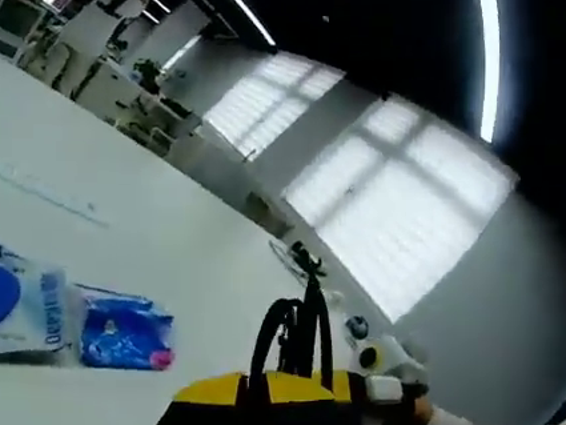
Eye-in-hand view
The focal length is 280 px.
> Is point (136, 19) nearer to the camera than point (123, 333), or the other way round?
Point (123, 333)
> Find the distance between point (123, 333) and point (121, 145).
70.3 centimetres
> Depth reading at point (201, 192)?
113.4 centimetres
> Point (141, 48) — depth?
435.4 centimetres
> Work out how far point (27, 153) is from the camera's viewpoint.
33.3 centimetres
> Check whether the distance from the camera to point (284, 105) is below 800 centimetres. (yes/no)
Yes
